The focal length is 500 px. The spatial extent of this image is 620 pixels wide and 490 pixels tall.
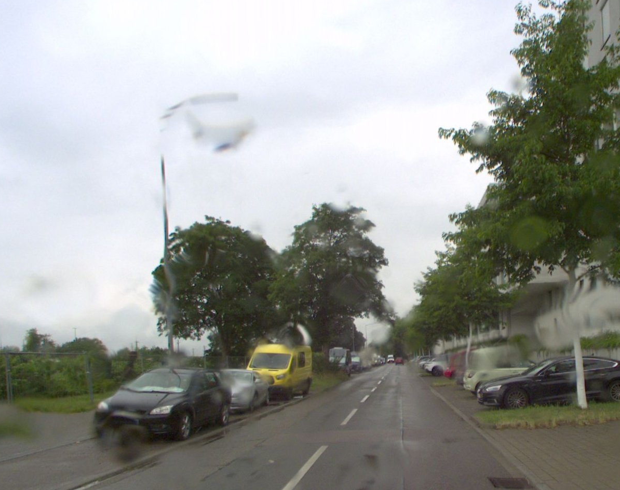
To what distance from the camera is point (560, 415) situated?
9990mm

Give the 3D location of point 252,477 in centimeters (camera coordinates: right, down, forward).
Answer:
(-79, 312, 666)

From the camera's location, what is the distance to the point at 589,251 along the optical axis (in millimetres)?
9855

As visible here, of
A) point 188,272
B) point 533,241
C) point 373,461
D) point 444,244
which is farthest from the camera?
point 188,272

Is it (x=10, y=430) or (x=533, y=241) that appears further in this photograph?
(x=10, y=430)

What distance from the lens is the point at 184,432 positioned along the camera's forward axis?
35.4ft

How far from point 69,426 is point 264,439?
238 inches

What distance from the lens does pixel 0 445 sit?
10581mm

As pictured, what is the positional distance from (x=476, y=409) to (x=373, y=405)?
382 cm

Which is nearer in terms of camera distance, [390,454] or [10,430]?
[390,454]

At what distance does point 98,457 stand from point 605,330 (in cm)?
2571

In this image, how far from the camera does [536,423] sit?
9.47 metres

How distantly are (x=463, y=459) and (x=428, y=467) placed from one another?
89cm

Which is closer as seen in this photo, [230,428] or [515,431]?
[515,431]

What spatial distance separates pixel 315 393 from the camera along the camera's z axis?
1026 inches

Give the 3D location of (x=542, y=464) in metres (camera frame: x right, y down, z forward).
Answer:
(3.26, 2.99, 6.26)

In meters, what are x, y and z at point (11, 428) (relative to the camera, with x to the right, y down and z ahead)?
(-7.49, 4.67, 13.61)

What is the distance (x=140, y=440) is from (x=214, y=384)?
12.3ft

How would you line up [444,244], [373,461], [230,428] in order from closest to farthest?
[373,461] < [444,244] < [230,428]

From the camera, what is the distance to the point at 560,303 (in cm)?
3767

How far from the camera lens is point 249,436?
36.5 ft

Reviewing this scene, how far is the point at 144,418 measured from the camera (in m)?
10.3

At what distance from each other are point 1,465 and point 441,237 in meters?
8.94
